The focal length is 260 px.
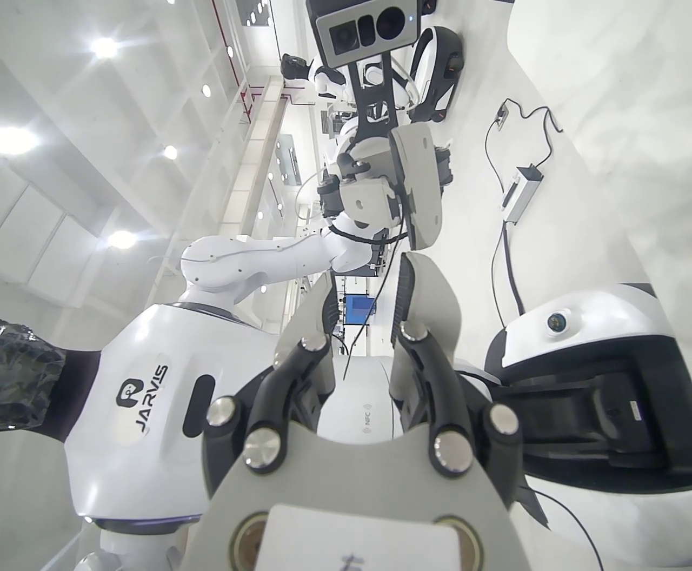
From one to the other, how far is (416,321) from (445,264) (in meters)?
2.227

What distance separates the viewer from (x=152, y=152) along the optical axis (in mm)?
3699

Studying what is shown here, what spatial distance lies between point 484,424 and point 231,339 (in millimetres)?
376

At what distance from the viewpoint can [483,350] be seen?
1.476 meters

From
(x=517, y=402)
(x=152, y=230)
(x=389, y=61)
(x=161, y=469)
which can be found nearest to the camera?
(x=389, y=61)

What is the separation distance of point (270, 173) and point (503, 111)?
559.1 centimetres

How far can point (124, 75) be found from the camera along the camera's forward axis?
317.6 cm

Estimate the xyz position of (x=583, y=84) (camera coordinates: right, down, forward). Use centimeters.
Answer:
(23.6, -18.5, 23.7)

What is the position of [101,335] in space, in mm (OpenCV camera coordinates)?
(-3261, 878, 3183)

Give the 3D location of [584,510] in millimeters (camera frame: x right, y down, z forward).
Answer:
(550, 564, 517)

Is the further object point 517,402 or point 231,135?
point 231,135

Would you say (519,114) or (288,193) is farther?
(288,193)

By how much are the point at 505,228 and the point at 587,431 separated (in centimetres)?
106.1

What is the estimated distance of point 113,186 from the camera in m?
3.202

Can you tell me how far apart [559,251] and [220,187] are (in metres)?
5.521

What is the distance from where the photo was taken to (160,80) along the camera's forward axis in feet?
12.111

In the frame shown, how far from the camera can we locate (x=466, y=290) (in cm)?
176.0

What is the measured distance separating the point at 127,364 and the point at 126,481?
0.131m

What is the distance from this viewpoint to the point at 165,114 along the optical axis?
3835 millimetres

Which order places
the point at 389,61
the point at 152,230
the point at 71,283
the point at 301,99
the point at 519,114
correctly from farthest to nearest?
1. the point at 301,99
2. the point at 152,230
3. the point at 71,283
4. the point at 519,114
5. the point at 389,61

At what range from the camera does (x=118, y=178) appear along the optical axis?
10.689ft

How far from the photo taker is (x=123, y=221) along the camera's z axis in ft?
11.161

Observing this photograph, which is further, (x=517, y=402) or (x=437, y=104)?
(x=437, y=104)
